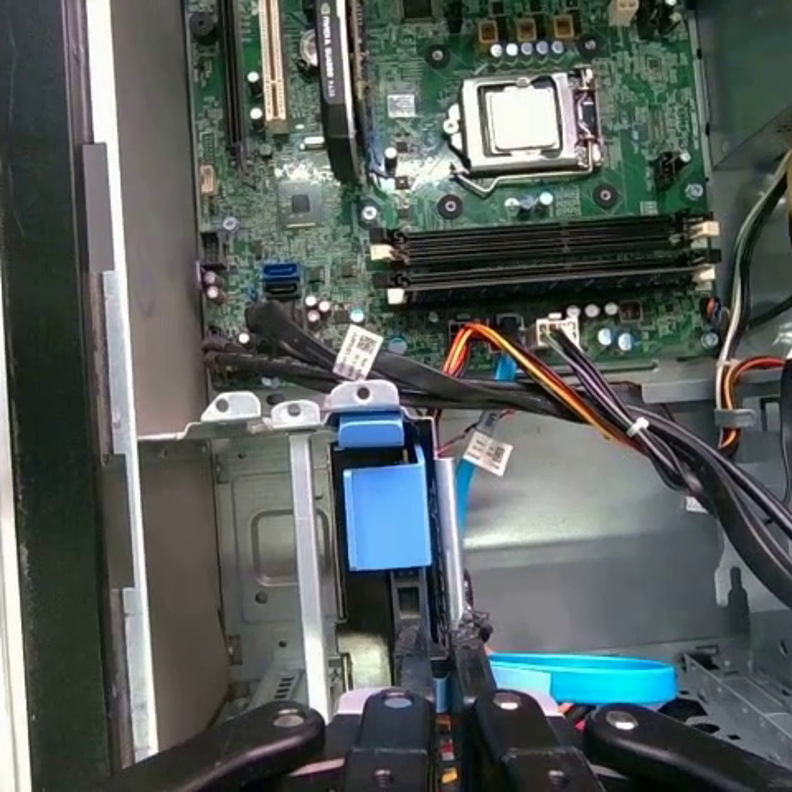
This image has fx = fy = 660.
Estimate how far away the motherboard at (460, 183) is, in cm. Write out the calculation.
Actual span ≈ 24.3 cm
Edge pixels: (198, 183), (705, 183)
Apparent span = 705 - 198 = 507 px
Depth = focal length · actual span / apparent span = 660 · 24.3 / 507 = 31.6 cm
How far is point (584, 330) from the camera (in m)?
0.308
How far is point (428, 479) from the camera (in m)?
0.176
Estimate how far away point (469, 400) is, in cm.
25.3
